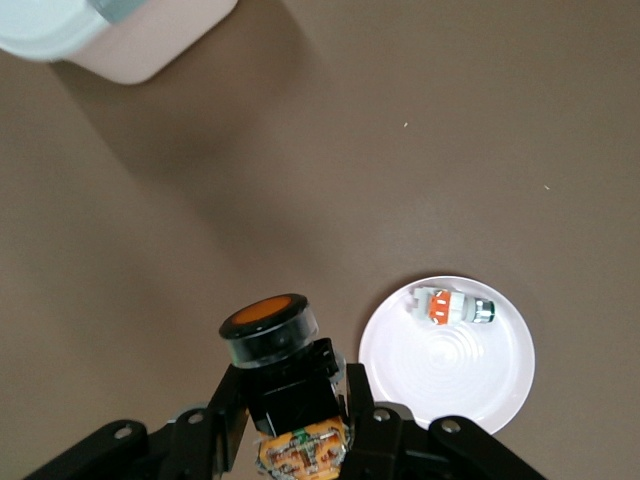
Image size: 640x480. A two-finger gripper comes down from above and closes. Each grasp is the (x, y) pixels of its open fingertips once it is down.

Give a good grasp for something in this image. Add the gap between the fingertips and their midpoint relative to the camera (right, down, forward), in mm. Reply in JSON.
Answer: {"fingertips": [[437, 335], [487, 270]], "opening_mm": 89, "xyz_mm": [152, 67, 418]}

